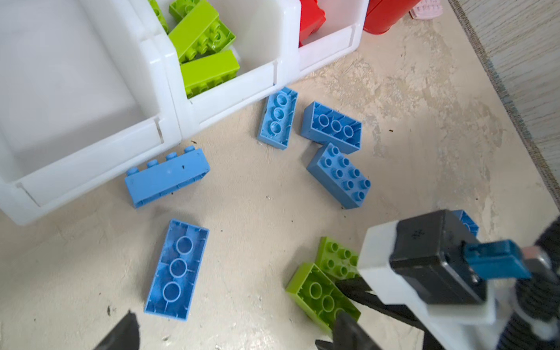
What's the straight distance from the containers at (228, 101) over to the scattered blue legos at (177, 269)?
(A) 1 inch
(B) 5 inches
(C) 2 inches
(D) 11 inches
B
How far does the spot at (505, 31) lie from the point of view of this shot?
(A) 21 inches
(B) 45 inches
A
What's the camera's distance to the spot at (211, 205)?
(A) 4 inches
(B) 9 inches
B
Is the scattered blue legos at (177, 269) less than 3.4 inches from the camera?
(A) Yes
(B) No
B
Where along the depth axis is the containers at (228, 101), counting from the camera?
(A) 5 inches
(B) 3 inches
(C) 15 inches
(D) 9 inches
D
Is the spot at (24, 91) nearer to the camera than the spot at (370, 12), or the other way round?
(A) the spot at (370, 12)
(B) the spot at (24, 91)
B
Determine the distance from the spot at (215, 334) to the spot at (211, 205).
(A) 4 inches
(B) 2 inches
A
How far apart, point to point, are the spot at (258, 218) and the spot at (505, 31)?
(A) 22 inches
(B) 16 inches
A
